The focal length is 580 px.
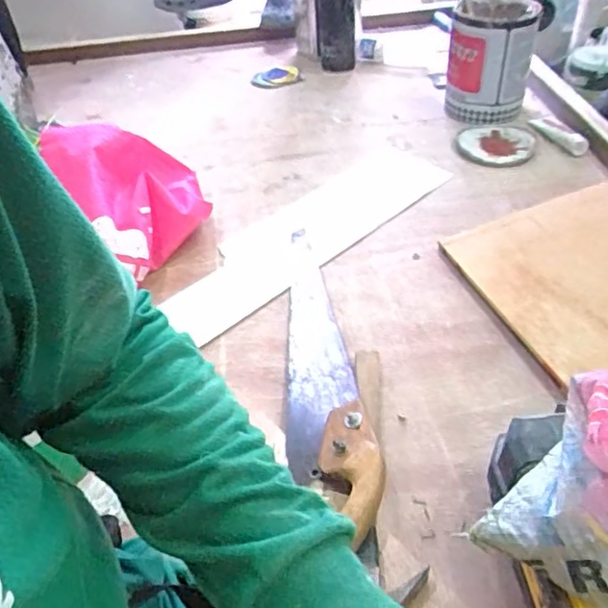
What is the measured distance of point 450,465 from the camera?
64.3cm

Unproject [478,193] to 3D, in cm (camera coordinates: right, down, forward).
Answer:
(31.3, -19.8, 103.8)

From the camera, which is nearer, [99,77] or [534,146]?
[534,146]

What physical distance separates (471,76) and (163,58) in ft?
2.89

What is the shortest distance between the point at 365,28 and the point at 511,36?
75.1 cm

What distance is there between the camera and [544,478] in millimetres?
451

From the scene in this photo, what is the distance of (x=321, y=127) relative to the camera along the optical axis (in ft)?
4.23

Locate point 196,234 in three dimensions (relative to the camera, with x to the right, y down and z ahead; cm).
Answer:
(-18.1, -11.7, 97.6)

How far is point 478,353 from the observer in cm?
75.9

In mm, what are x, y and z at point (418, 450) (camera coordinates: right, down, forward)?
(130, 167, 658)

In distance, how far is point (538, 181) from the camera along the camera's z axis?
1067 mm

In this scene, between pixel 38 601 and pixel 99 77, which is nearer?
pixel 38 601

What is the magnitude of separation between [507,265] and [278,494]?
637 mm

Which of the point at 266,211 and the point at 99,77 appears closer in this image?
the point at 266,211

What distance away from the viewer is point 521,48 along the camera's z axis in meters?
1.20

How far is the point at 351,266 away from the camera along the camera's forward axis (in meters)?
0.89

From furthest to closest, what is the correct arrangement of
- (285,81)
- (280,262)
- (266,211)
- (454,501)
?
1. (285,81)
2. (266,211)
3. (280,262)
4. (454,501)

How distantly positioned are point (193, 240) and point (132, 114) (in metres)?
0.60

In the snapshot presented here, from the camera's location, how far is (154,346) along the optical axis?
0.35 meters

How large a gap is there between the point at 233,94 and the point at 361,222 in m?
0.66

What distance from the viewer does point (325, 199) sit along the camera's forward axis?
41.44 inches

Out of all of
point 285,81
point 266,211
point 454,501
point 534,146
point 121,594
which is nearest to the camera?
point 121,594

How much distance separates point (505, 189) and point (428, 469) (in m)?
0.60
